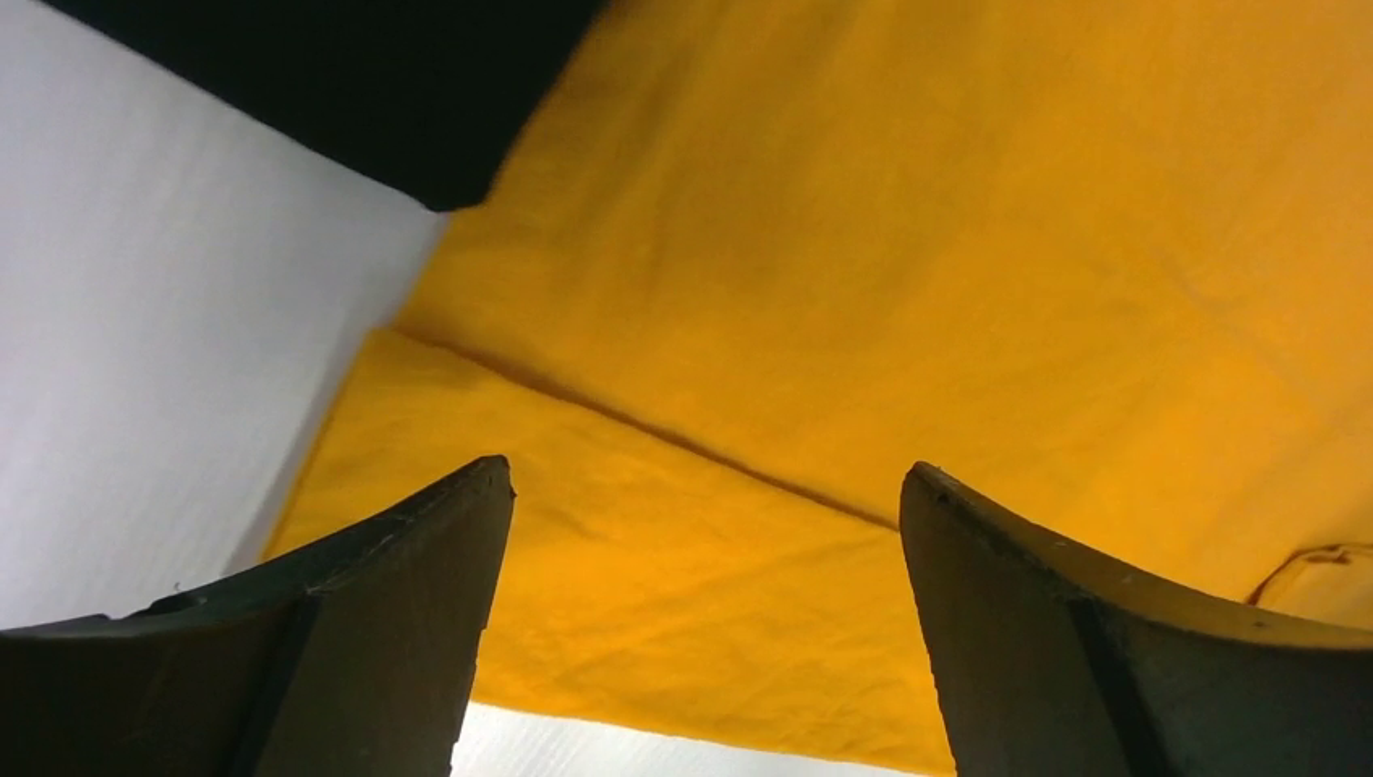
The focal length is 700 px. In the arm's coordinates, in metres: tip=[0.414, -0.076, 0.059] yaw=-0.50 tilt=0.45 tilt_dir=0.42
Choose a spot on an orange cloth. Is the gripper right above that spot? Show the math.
Orange cloth: at (907, 292)
Spot straight below the gripper: (653, 387)
Gap right in the image ≈ 0.070 m
Gap up in the image ≈ 0.019 m
Image right, in the arm's axes = (cos(yaw), sin(yaw)) = (cos(-0.50), sin(-0.50)) = (0.878, -0.479)
Image up, in the arm's axes = (-sin(yaw), cos(yaw)) = (0.479, 0.878)
Move = gap right · image right + gap up · image up = 0.070 · (0.878, -0.479) + 0.019 · (0.479, 0.878) = (0.071, -0.017) m
New position = tip + move = (0.414, -0.076) + (0.071, -0.017) = (0.485, -0.093) m
Distance to move = √(0.071² + (-0.017)²) = 0.073 m
Lined up (within 0.02 m)? 0.073 ≥ 0.02, so no
